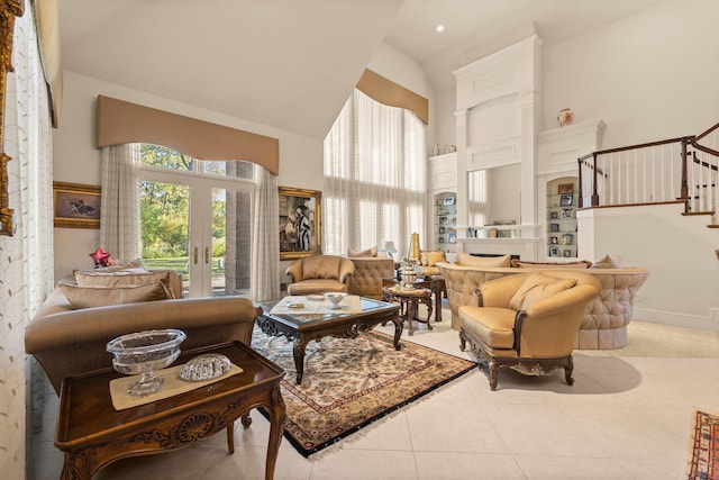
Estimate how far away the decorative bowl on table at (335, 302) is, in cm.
306.4
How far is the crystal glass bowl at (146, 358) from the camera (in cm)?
119.2
